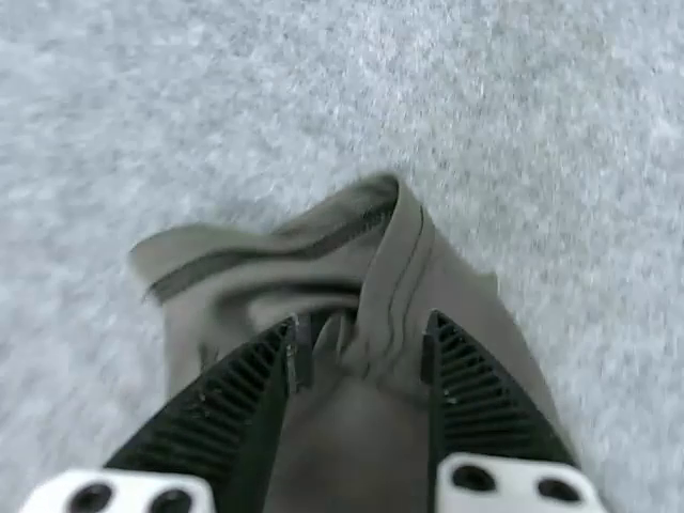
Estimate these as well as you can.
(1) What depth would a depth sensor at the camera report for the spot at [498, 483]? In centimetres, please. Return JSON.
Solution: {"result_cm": 7.3}
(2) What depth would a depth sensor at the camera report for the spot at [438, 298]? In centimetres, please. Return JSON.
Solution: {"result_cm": 15.3}
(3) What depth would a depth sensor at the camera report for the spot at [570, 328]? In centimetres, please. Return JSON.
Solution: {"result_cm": 20.2}
